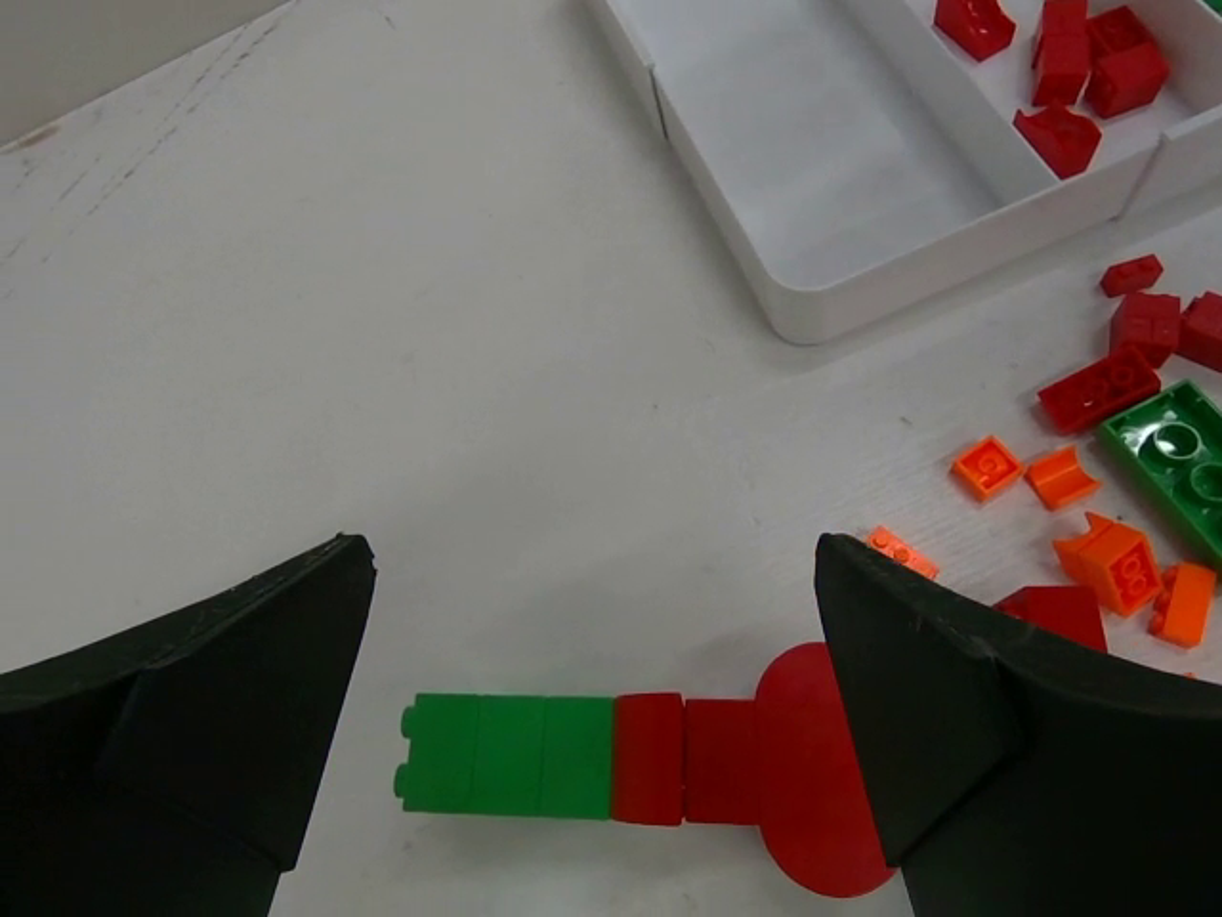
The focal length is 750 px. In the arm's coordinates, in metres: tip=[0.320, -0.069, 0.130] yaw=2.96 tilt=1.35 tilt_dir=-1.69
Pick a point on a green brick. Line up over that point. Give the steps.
Green brick: pixel (579, 725)
Spot straight below the gripper: (683, 666)
Gap right in the picture ~ -0.023 m
Gap up in the picture ~ -0.025 m
Picture right, in the arm's axes = (cos(yaw), sin(yaw)) = (cos(2.96), sin(2.96)) = (-0.984, 0.181)
Picture up, in the arm's axes = (-sin(yaw), cos(yaw)) = (-0.181, -0.984)
Move = gap right * picture right + gap up * picture up = -0.023 * (-0.984, 0.181) + (-0.025) * (-0.181, -0.984) = (0.027, 0.020) m
Goal = tip + move = (0.320, -0.069) + (0.027, 0.020) = (0.347, -0.049) m
Distance to move = sqrt(0.027**2 + 0.020**2) = 0.034 m
Lined up already (within 0.02 m)? 0.034 >= 0.02, so no
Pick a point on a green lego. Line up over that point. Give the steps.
Green lego: pixel (1169, 438)
Spot straight below the gripper: (683, 666)
Gap right in the picture ~ 0.163 m
Gap up in the picture ~ 0.064 m
Picture right, in the arm's axes = (cos(yaw), sin(yaw)) = (cos(2.96), sin(2.96)) = (-0.984, 0.181)
Picture up, in the arm's axes = (-sin(yaw), cos(yaw)) = (-0.181, -0.984)
Move = gap right * picture right + gap up * picture up = 0.163 * (-0.984, 0.181) + 0.064 * (-0.181, -0.984) = (-0.172, -0.033) m
Goal = tip + move = (0.320, -0.069) + (-0.172, -0.033) = (0.148, -0.102) m
Distance to move = sqrt((-0.172)**2 + (-0.033)**2) = 0.175 m
Lined up already (within 0.02 m)? 0.175 >= 0.02, so no
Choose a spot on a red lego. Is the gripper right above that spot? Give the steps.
Red lego: pixel (1121, 381)
Spot straight below the gripper: (683, 666)
Gap right in the picture ~ 0.153 m
Gap up in the picture ~ 0.083 m
Picture right, in the arm's axes = (cos(yaw), sin(yaw)) = (cos(2.96), sin(2.96)) = (-0.984, 0.181)
Picture up, in the arm's axes = (-sin(yaw), cos(yaw)) = (-0.181, -0.984)
Move = gap right * picture right + gap up * picture up = 0.153 * (-0.984, 0.181) + 0.083 * (-0.181, -0.984) = (-0.166, -0.054) m
Goal = tip + move = (0.320, -0.069) + (-0.166, -0.054) = (0.154, -0.123) m
Distance to move = sqrt((-0.166)**2 + (-0.054)**2) = 0.175 m
Lined up (within 0.02 m)? 0.175 >= 0.02, so no
